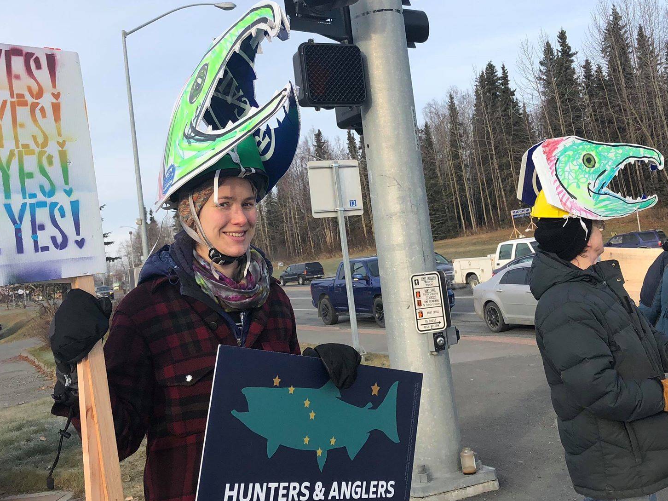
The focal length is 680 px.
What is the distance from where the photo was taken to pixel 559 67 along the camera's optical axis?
2232 inches

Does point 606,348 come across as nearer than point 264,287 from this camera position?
No

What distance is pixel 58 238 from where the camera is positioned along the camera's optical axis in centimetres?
195

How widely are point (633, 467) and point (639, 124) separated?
49108 mm

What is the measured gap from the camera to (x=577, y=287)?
2761 mm

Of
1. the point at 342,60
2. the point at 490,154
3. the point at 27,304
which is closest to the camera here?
the point at 342,60

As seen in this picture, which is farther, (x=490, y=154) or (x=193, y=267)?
(x=490, y=154)

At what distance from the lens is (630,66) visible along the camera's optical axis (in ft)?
157

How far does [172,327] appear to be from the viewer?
2.02m

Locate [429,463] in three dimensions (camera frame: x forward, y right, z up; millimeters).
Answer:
(4976, 695, -1558)

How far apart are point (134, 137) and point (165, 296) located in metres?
23.5

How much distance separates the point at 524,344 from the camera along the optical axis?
11.5 meters

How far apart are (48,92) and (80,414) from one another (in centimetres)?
92

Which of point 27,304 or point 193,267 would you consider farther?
point 27,304

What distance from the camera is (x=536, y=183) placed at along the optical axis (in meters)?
3.26

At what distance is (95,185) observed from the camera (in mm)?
2035

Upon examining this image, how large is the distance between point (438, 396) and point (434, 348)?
0.35 m

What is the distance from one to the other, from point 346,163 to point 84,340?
343 inches

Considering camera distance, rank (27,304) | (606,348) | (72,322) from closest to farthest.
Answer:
(72,322)
(606,348)
(27,304)

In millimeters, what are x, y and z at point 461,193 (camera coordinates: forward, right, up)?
(73815, 13728, 6100)

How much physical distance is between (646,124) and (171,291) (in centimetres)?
5072

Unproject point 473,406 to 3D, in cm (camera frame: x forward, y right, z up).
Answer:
(763, 156, -175)

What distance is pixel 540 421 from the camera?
6737 millimetres
